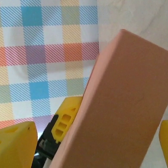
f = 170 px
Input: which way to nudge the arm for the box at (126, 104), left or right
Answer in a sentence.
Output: Measured against the claw, the box at (126, 104) lies right.
